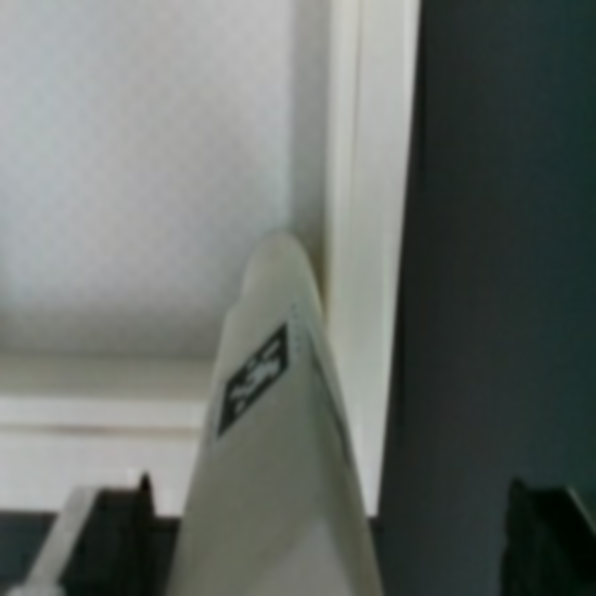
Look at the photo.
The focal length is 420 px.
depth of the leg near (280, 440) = 8.1 centimeters
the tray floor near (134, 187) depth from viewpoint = 17.7 centimeters
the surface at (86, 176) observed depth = 17.5 centimeters
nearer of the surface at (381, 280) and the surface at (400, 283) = the surface at (381, 280)
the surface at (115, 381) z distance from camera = 17.8 centimeters
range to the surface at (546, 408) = 21.3 centimeters
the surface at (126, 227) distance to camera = 18.0 centimeters
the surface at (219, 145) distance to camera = 17.7 centimeters
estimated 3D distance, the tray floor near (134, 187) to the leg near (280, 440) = 12.4 centimeters
